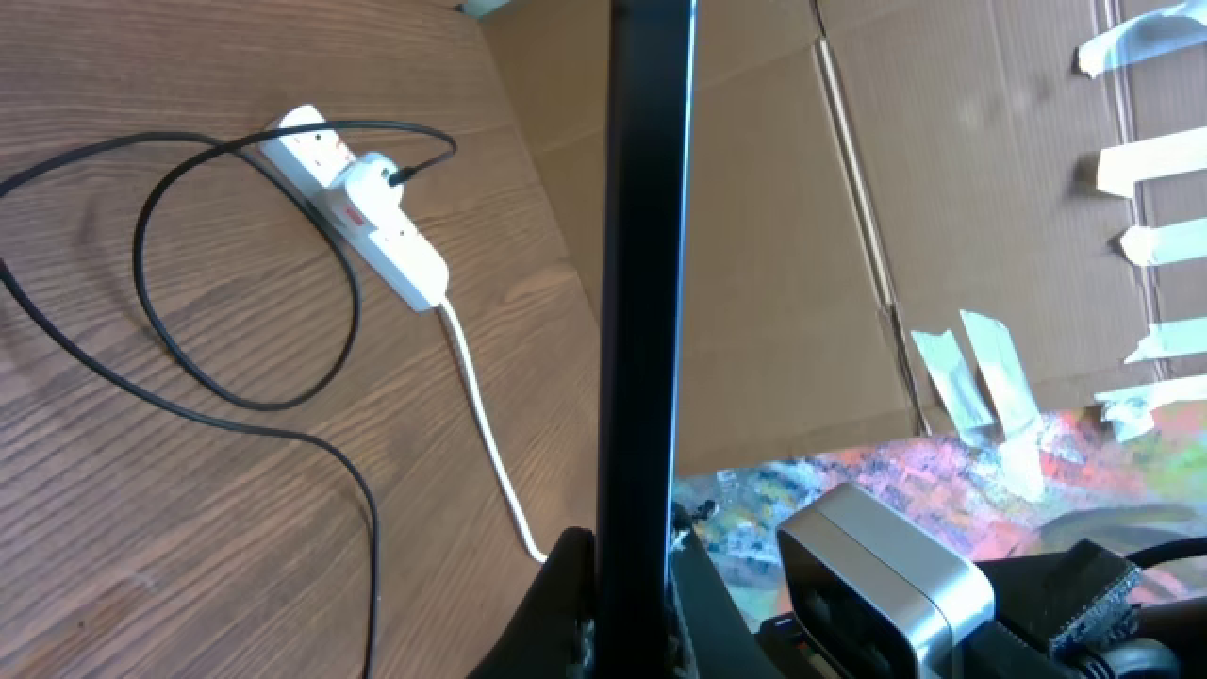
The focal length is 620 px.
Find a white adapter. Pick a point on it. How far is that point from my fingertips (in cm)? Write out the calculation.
Where the fingertips would meet: at (599, 557), depth ≈ 9.5 cm
White adapter: at (342, 182), depth ≈ 49.4 cm
Ahead = object depth − fingertip depth = 49.4 − 9.5 = 39.9 cm
Right of the fingertips ≈ -21.1 cm
Down from the fingertips ≈ -16.2 cm
Total distance = √(ahead² + right² + down²) = √(39.9² + (-21.1)² + (-16.2)²) = 48.0 cm
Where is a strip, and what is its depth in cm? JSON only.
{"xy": [1172, 244], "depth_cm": 78.8}
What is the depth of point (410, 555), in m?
0.516
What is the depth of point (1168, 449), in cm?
87.9
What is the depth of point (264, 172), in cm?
47.8
